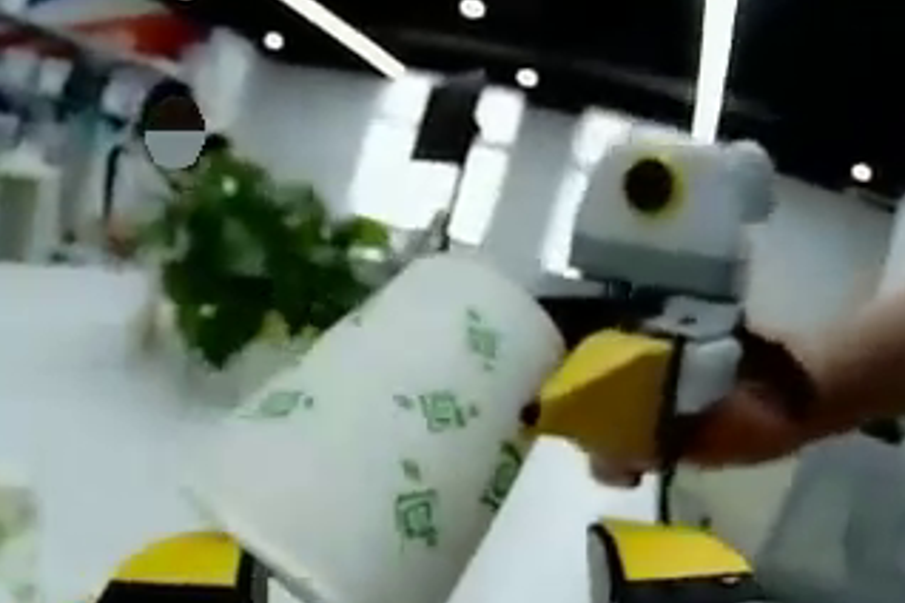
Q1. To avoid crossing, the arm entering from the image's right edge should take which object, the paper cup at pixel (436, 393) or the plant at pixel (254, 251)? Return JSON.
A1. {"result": "the paper cup"}

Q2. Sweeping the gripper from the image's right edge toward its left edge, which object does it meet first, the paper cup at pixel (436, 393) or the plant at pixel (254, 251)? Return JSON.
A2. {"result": "the paper cup"}

